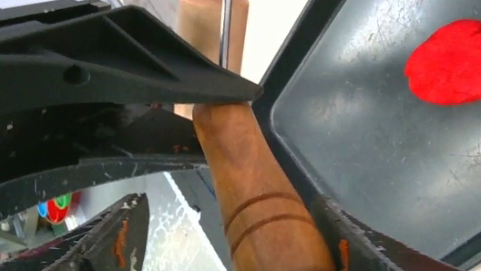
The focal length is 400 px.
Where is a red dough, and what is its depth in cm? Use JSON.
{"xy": [461, 69], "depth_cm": 27.2}
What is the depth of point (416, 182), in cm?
31.5
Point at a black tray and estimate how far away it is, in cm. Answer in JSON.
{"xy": [451, 175], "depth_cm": 29.5}
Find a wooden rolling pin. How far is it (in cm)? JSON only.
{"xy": [279, 252], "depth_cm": 10.7}
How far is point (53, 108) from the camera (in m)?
0.176
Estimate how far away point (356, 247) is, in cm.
9.4
